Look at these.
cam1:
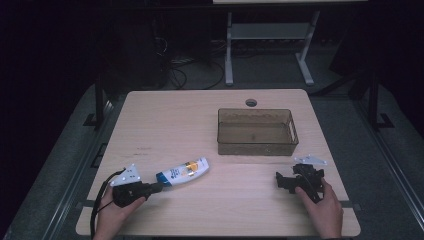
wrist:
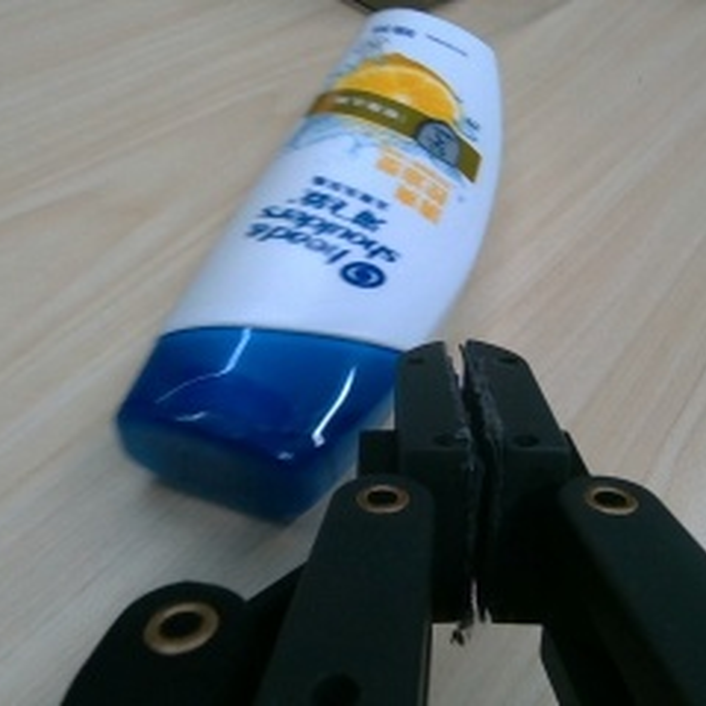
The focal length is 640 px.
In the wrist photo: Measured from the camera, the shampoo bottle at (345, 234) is 15 cm away.
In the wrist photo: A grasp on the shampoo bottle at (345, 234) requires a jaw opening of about 5 cm.
